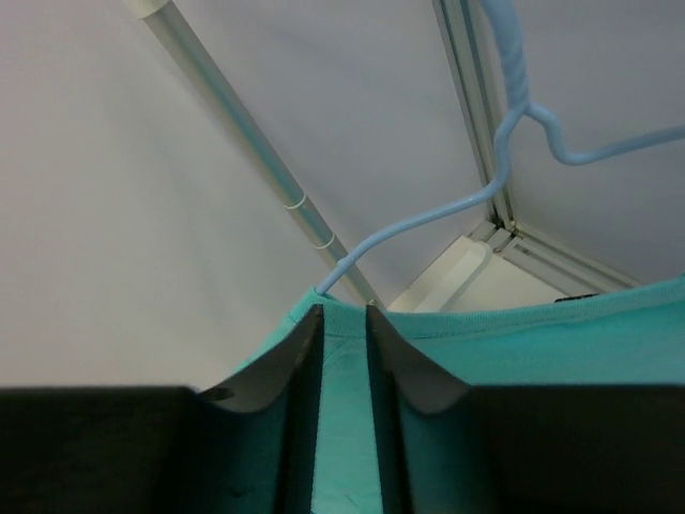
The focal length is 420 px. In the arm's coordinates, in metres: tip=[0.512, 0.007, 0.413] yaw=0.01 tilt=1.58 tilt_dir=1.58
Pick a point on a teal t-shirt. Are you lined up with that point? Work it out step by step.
Teal t-shirt: at (617, 337)
Spot straight below the gripper: (352, 328)
Error right in the picture ≈ 0.092 m
Error up in the picture ≈ 0.006 m (measured parallel to the ground, though from here the point appears below the landing spot)
Picture right, in the arm's axes = (cos(yaw), sin(yaw)) = (cos(0.01), sin(0.01)) = (1.000, 0.010)
Picture up, in the arm's axes = (-sin(yaw), cos(yaw)) = (-0.010, 1.000)
Move = error right * picture right + error up * picture up = 0.092 * (1.000, 0.010) + 0.006 * (-0.010, 1.000) = (0.092, 0.007) m
Goal = tip + move = (0.512, 0.007) + (0.092, 0.007) = (0.604, 0.014) m
Length of the move = sqrt(0.092^2 + 0.007^2) = 0.092 m
Lined up (within 0.02 m)? 0.092 >= 0.02, so no
